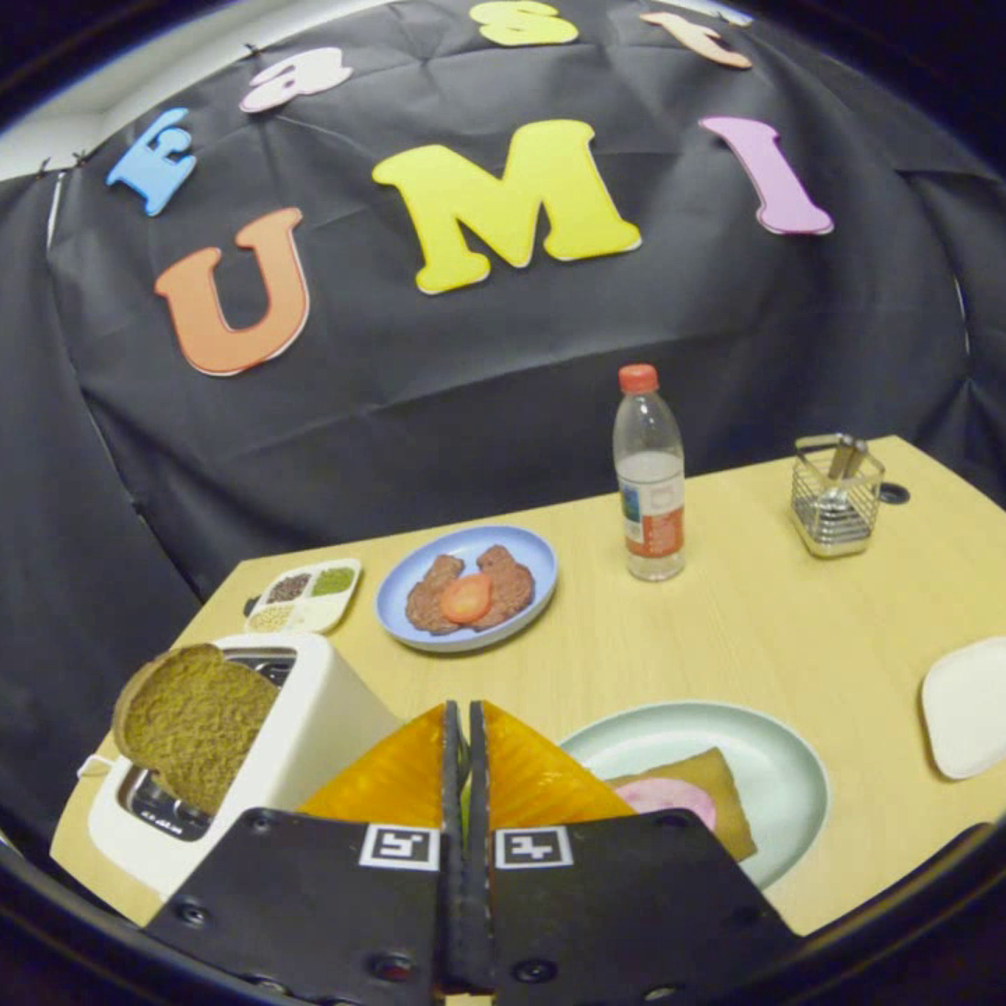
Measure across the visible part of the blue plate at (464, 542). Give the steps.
Physical span ~ 21.1 cm
Edges: (379, 619), (556, 560)
Span in pixels = sqrt((556 - 379)**2 + (619 - 560)**2) = 187 px
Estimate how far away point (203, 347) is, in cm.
66.1
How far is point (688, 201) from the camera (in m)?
0.482
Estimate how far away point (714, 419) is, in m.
0.665
